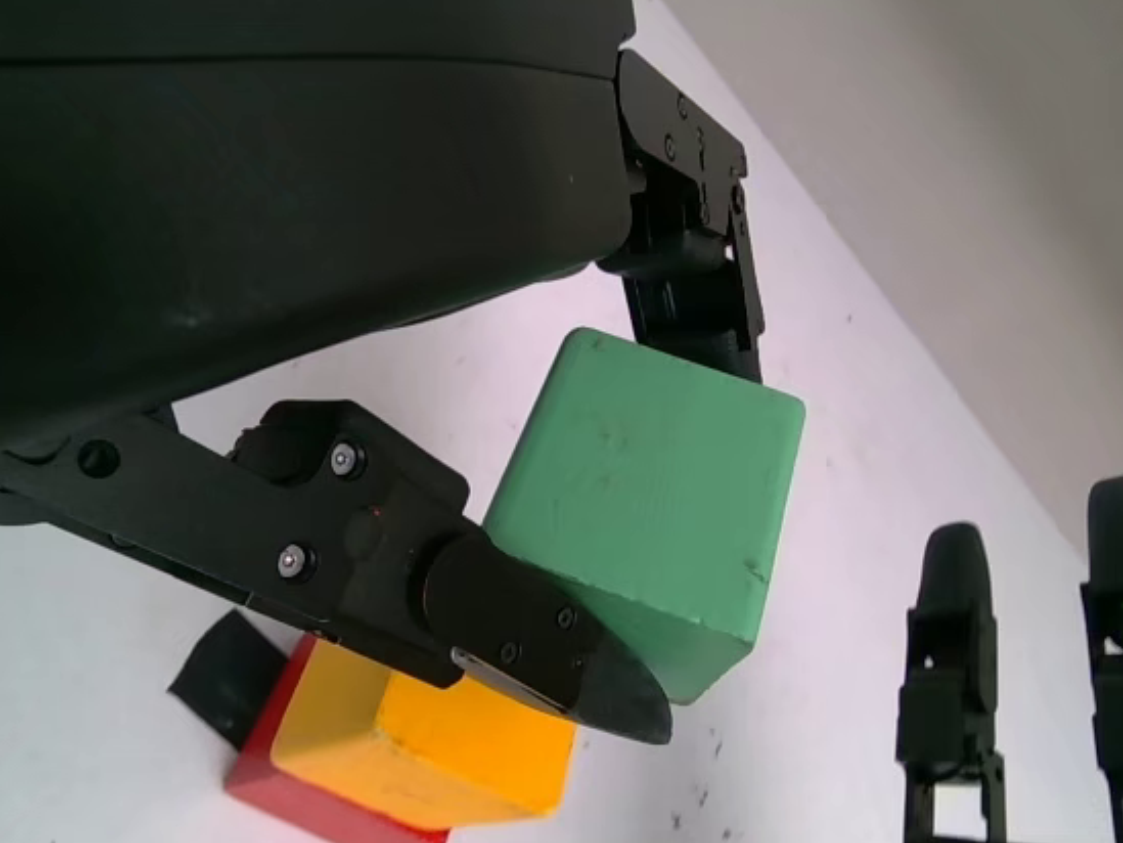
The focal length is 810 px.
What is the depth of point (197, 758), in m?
0.220
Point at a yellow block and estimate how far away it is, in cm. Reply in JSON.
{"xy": [463, 756], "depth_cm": 16.3}
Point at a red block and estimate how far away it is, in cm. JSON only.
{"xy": [258, 782], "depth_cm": 20.5}
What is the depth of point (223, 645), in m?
0.235
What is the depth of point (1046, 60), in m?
0.504
